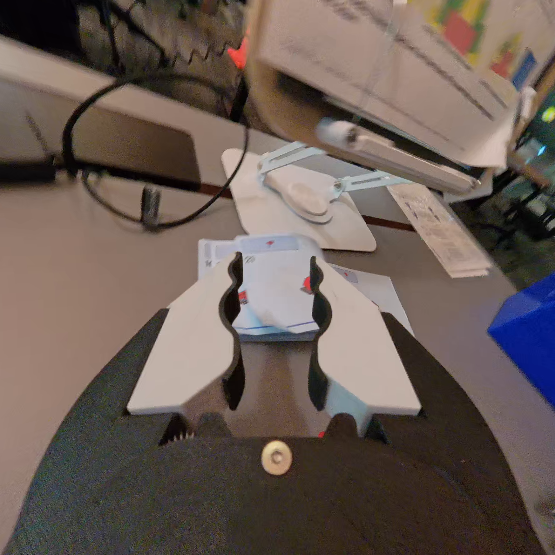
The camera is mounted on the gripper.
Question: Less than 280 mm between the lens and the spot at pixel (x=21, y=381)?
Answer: yes

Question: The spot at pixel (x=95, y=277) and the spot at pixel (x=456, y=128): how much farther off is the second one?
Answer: 40 mm

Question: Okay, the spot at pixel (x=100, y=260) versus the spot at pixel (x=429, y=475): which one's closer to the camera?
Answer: the spot at pixel (x=429, y=475)

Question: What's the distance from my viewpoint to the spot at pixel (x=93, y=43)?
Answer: 1586 mm

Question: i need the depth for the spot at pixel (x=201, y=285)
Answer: 108 mm

